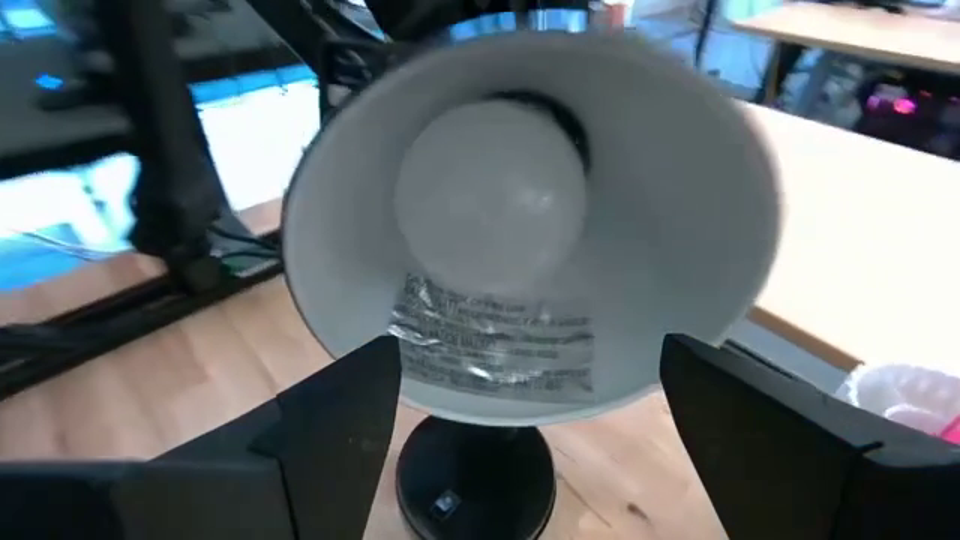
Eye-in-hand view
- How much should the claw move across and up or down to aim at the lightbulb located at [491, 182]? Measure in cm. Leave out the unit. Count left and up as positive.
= +1.0, +2.5
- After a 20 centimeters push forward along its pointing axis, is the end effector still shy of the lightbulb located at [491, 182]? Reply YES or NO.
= NO.
